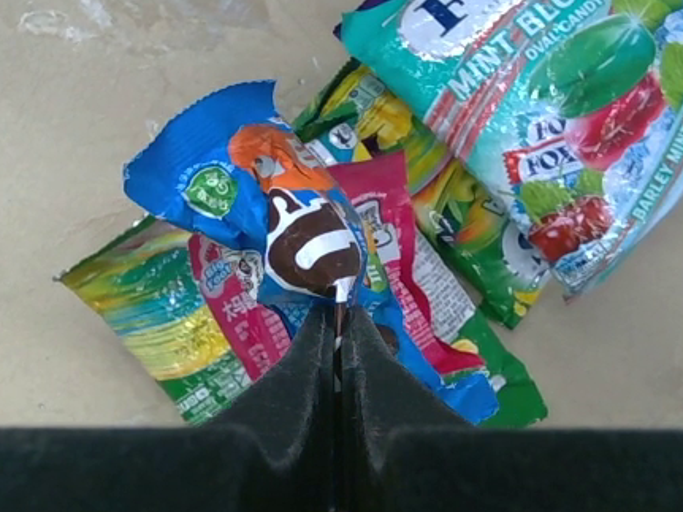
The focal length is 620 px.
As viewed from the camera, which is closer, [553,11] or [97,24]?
[553,11]

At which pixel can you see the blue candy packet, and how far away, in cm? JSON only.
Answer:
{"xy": [278, 203], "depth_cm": 14.5}

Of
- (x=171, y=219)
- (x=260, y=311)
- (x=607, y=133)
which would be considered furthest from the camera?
(x=607, y=133)

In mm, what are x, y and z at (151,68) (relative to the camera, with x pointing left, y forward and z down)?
(91, 297, -90)

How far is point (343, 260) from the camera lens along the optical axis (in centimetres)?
14.2

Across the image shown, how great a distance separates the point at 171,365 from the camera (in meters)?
0.23

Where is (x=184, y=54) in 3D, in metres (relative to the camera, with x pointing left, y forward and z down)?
(0.076, 0.301, -0.098)

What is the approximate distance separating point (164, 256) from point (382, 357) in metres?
0.15

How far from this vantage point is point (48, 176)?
28.2 cm

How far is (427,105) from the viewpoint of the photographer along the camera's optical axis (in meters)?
0.26

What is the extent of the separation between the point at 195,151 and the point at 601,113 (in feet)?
0.56

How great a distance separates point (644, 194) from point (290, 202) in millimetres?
162

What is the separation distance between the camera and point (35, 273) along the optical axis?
277mm

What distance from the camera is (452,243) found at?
0.982 feet

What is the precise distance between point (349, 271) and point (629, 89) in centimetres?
16.4

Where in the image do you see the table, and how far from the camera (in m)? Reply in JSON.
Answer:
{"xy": [18, 102], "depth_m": 0.283}

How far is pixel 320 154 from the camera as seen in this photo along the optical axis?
0.24 metres

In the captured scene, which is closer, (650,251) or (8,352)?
(8,352)

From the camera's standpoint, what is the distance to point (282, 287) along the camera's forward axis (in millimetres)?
145
